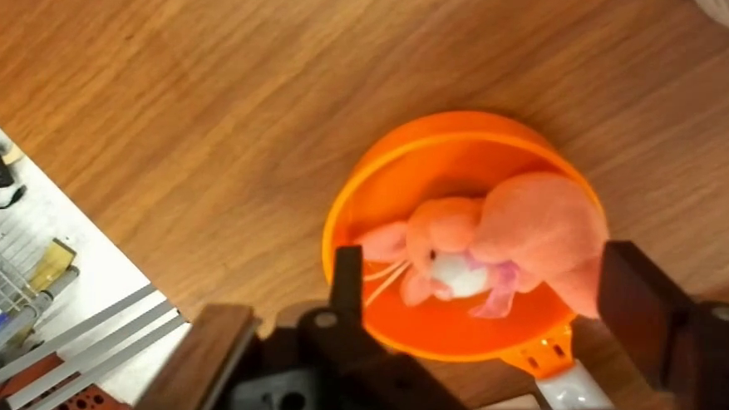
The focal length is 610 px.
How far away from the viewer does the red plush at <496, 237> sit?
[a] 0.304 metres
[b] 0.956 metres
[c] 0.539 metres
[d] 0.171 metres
[d] 0.171 metres
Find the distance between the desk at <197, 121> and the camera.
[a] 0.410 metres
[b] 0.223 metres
[b] 0.223 metres
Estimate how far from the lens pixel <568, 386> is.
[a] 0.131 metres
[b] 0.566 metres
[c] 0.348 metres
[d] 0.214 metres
[d] 0.214 metres
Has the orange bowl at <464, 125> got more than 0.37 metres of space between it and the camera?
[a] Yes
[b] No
[b] No
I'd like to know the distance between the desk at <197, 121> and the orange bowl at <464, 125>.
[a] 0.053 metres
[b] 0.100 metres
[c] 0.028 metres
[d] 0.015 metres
[b] 0.100 metres
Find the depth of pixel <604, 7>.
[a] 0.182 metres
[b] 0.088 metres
[a] 0.182 metres
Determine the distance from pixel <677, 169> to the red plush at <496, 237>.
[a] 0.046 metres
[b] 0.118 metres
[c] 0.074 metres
[c] 0.074 metres
